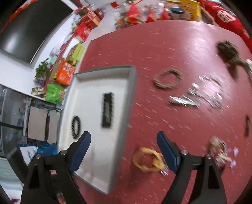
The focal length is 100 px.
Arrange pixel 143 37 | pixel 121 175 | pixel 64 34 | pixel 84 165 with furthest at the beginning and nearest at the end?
pixel 64 34
pixel 143 37
pixel 84 165
pixel 121 175

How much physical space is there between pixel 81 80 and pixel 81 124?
0.153 metres

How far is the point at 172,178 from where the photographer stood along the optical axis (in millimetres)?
138

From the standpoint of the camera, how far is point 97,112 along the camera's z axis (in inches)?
9.65

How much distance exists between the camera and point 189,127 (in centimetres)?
15.3

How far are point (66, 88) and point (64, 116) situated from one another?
52.44 inches

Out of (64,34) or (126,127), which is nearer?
(126,127)

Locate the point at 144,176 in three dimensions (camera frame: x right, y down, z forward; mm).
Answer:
(44, 149, 163)

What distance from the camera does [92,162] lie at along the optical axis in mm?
219

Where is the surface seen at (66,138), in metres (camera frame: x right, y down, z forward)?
(-0.192, 0.104, 0.274)

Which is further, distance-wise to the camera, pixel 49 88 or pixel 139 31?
pixel 49 88

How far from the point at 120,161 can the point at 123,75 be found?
0.205 m

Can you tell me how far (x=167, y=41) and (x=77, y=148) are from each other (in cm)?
31.8

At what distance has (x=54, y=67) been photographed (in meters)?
1.152

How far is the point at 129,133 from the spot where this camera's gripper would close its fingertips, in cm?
7.5

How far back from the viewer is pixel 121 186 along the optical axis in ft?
0.573

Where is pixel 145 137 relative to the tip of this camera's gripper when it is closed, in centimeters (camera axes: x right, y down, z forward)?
(4.3, 2.6, 5.7)

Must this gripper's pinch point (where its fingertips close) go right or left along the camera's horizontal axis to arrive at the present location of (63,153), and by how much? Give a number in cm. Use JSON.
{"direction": "left", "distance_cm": 5.5}

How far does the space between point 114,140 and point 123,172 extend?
3.15 inches

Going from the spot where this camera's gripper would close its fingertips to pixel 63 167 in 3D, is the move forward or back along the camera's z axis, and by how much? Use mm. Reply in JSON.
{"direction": "back", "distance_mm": 76}

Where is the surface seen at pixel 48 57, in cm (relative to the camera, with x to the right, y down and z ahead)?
(-139.5, -92.6, 121.2)

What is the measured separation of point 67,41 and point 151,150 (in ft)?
7.126

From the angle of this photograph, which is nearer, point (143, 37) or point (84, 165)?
point (84, 165)

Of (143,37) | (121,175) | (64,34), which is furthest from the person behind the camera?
(64,34)

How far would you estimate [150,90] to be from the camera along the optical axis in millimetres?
204

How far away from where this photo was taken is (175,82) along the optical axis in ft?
0.604

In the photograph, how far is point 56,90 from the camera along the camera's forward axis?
44.52 inches
